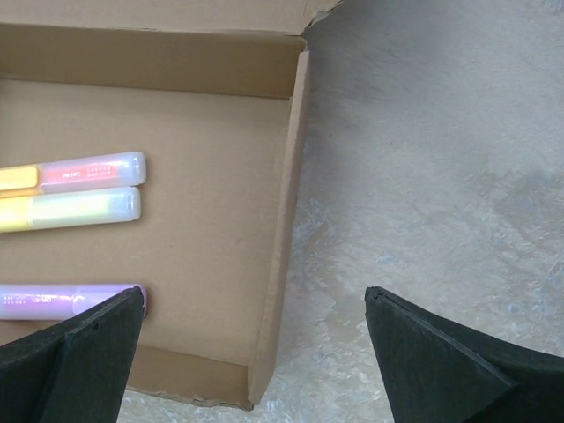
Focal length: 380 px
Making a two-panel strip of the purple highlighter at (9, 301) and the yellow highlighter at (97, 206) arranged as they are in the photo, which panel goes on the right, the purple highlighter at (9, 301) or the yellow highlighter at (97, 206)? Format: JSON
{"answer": "the yellow highlighter"}
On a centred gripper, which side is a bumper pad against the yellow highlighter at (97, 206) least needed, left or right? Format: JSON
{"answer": "right"}
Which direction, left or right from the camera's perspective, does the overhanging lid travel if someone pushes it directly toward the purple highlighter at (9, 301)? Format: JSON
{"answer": "left"}
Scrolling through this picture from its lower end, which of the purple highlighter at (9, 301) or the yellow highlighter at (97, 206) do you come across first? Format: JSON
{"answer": "the purple highlighter"}
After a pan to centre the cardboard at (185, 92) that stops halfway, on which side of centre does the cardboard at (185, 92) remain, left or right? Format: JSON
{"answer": "left"}
